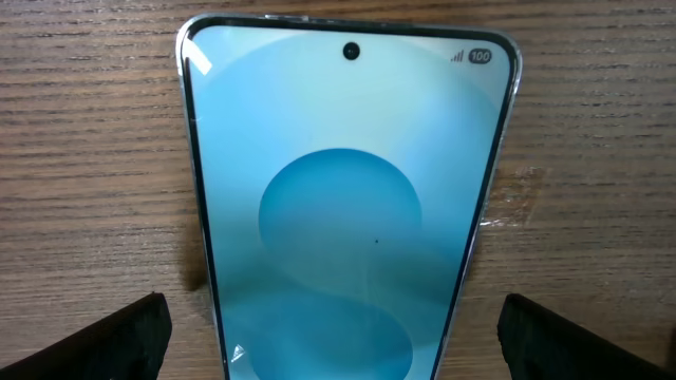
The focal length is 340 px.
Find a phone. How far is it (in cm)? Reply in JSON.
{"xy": [349, 111], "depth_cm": 7.9}
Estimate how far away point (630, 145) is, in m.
0.093
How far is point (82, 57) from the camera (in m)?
0.080
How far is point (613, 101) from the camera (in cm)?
8.7
